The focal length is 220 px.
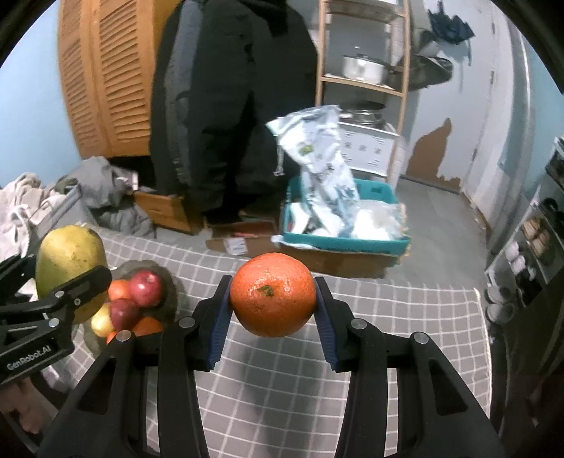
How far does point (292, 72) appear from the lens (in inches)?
21.06

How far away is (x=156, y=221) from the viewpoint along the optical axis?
0.995 m

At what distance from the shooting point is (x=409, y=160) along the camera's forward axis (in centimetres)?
134.8

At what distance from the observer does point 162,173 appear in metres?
0.655

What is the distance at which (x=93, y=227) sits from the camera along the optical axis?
501mm

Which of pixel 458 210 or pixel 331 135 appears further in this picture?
pixel 458 210

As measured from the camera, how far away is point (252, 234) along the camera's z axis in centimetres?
87.0

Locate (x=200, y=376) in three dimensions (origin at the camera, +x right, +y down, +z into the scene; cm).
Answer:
(-11.3, 23.0, 26.7)

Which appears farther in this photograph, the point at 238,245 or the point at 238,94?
the point at 238,245

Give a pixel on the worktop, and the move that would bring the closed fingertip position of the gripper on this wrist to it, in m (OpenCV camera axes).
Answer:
(282,370), offset (0.014, 0.192, 0.166)

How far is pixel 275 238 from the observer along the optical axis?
582mm

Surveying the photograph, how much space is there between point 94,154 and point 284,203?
100.9 cm

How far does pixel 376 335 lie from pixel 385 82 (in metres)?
0.921

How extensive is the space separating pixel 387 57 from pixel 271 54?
0.590 m

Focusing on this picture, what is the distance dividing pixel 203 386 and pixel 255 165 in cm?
59.0

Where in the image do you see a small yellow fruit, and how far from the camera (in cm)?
(100, 322), 28.2 cm

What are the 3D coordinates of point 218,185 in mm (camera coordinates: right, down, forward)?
(-161, -126, 625)

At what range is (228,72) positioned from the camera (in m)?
0.439

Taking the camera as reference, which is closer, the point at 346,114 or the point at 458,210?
the point at 346,114
